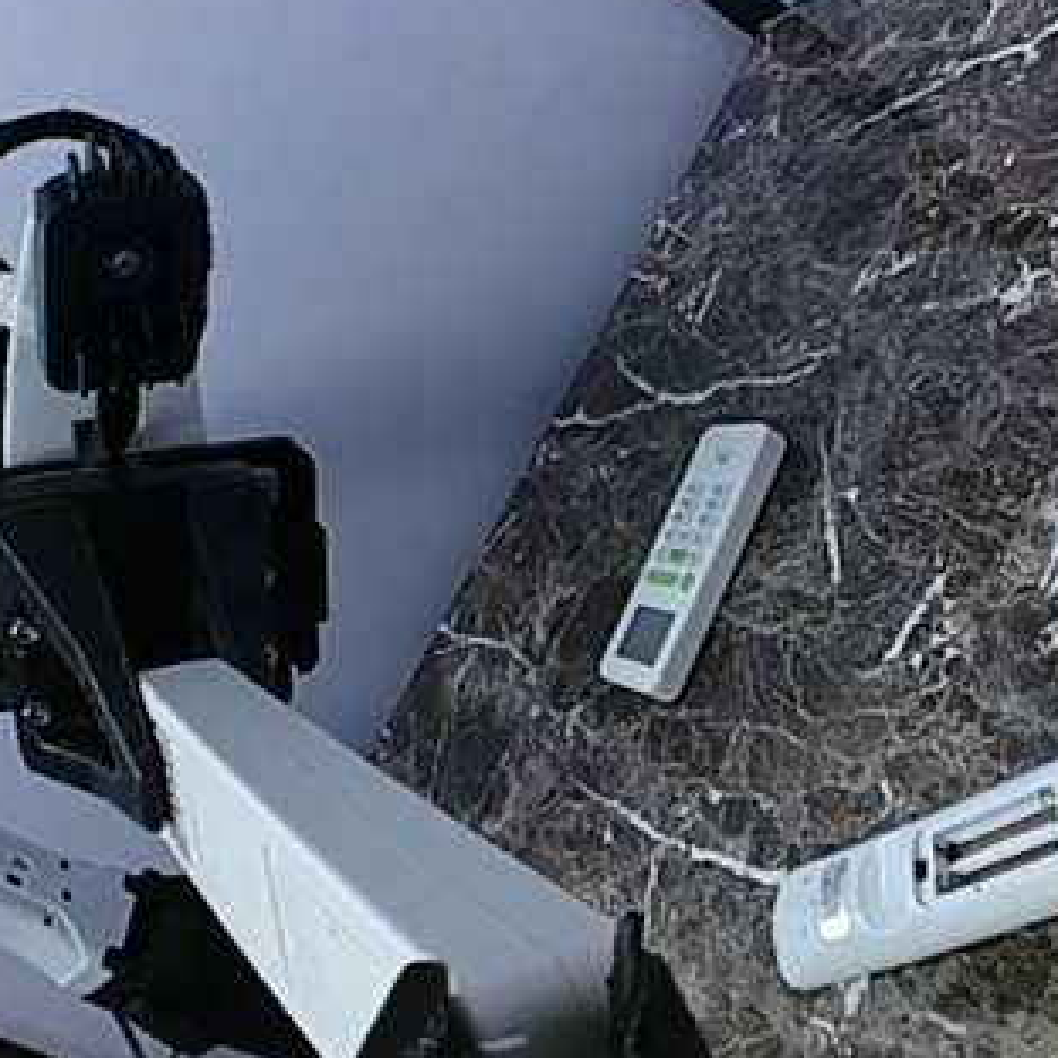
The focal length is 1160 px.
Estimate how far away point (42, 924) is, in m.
0.521
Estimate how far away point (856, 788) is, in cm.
39.2
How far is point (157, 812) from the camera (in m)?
0.199
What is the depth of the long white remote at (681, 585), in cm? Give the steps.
True size ≈ 13.6 cm
Opposite edges: (635, 689), (752, 426)
Apparent size = √((752 - 635)² + (689 - 426)²) = 288 px
Distance from the camera = focal length · true size / apparent size = 1160 · 13.6 / 288 = 54.8 cm
